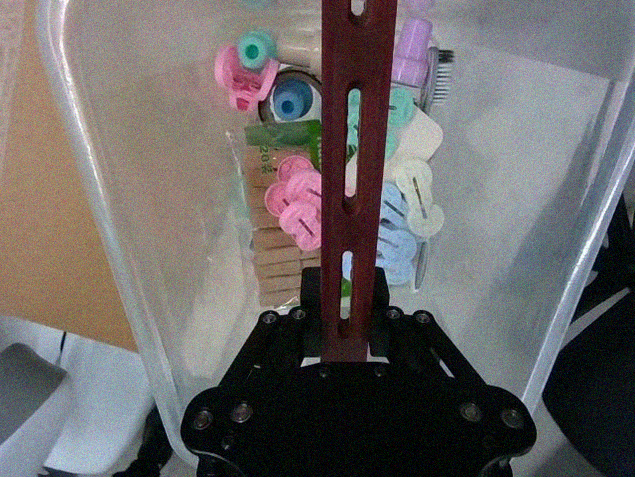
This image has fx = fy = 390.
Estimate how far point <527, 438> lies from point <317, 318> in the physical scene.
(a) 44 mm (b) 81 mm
(b)

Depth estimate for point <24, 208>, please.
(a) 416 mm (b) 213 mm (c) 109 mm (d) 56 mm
(a)

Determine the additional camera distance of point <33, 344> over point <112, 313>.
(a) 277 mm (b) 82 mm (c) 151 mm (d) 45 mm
(c)

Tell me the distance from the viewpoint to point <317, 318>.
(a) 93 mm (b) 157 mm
(b)

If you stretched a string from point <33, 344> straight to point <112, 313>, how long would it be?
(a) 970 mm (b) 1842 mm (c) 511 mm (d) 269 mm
(d)

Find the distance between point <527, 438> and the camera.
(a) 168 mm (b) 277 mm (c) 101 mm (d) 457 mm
(c)

